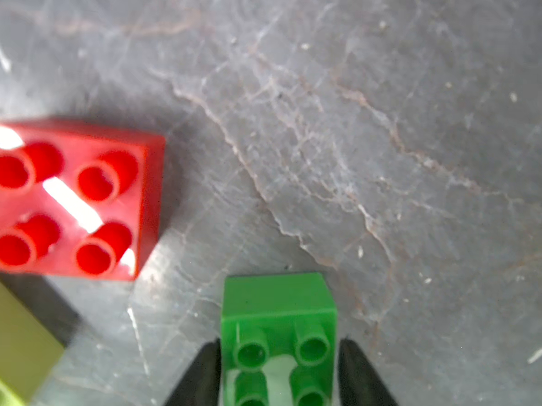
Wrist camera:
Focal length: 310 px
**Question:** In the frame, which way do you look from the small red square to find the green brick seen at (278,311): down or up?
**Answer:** down

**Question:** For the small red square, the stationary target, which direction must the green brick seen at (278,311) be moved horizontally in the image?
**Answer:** left

